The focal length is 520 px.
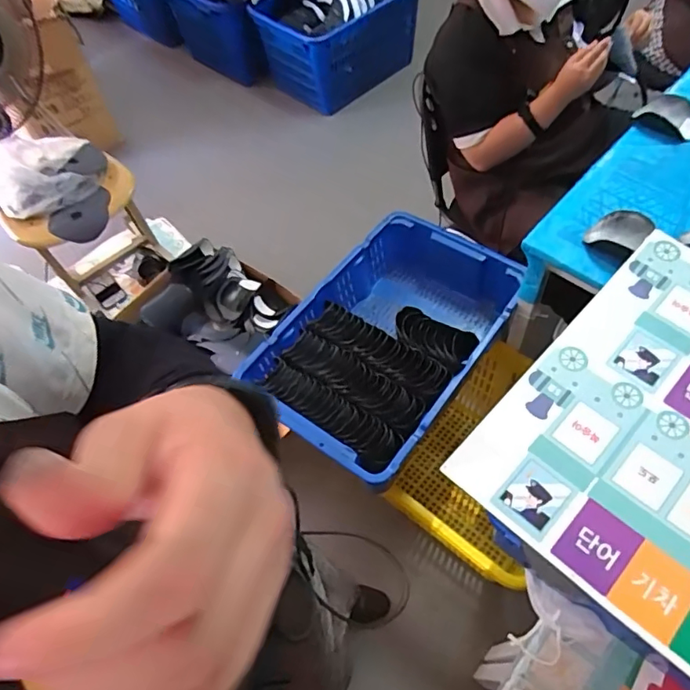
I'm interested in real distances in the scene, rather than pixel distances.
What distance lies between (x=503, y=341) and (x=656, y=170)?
0.510 m

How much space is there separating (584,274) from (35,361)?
93.2cm

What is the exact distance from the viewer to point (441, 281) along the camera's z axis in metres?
1.406

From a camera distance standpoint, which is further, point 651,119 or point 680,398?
point 651,119

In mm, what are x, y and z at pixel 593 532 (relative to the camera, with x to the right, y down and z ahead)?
(292, 220, 572)

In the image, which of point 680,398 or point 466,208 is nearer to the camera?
point 680,398

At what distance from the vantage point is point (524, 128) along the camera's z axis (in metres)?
1.225

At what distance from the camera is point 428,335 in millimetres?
1213

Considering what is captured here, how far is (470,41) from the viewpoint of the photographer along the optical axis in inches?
47.32

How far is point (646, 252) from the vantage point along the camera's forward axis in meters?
0.779

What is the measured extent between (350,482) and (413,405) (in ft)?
1.893

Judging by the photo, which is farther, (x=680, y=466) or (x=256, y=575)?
(x=680, y=466)

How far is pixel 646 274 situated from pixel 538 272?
354 mm

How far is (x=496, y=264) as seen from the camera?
4.244 feet

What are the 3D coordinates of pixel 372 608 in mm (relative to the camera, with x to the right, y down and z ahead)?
(78, 714, 1355)

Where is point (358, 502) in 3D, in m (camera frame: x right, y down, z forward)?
(0.046, 0.486, 1.563)

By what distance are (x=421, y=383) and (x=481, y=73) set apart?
28.99 inches

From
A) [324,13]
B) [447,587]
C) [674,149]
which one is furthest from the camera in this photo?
[324,13]

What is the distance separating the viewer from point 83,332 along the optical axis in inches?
14.86

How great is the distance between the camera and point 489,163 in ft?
4.349

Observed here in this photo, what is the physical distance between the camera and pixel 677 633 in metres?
0.499

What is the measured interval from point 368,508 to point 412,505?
42.8 cm

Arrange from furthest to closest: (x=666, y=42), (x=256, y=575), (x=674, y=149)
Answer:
1. (x=666, y=42)
2. (x=674, y=149)
3. (x=256, y=575)
